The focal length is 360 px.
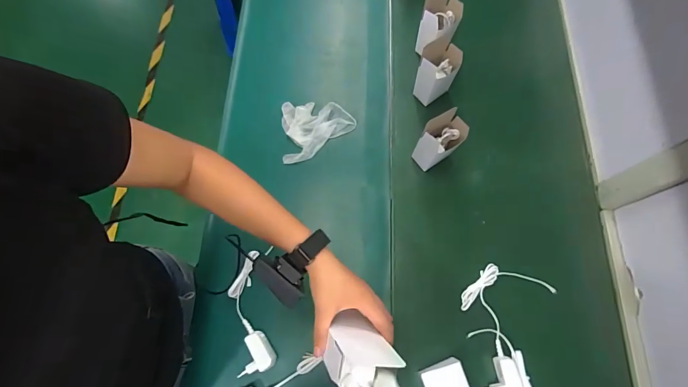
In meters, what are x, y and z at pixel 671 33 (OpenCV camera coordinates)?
(0.762, -0.372, 0.827)

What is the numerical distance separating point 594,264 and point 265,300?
62.8 centimetres

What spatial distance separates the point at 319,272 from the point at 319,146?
353mm

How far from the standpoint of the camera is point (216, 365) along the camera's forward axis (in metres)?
0.599

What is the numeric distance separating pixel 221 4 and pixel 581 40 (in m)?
1.384

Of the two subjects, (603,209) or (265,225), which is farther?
(603,209)

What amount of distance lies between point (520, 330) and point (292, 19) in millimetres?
917

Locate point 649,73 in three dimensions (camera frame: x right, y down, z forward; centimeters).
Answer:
(78.4, -30.8, 91.3)

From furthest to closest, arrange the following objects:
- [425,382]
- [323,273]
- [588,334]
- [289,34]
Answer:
[289,34]
[588,334]
[425,382]
[323,273]

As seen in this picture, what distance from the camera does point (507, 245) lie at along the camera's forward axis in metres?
0.708

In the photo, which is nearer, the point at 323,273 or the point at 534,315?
the point at 323,273

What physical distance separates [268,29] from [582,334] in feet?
3.250

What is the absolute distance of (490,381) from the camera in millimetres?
589

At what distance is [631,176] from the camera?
60.5 cm

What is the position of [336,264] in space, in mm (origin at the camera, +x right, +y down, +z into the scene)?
(-9, 86, 427)

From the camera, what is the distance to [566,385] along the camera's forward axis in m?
0.632

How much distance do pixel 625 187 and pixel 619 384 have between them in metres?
0.340

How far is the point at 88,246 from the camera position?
11.61 inches

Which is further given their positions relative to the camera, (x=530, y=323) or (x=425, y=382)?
(x=530, y=323)

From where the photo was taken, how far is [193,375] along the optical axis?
59.5 centimetres

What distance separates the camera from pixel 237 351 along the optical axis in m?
0.605

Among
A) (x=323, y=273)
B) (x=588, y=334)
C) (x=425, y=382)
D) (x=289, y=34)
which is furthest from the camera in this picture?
(x=289, y=34)

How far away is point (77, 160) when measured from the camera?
0.919 feet
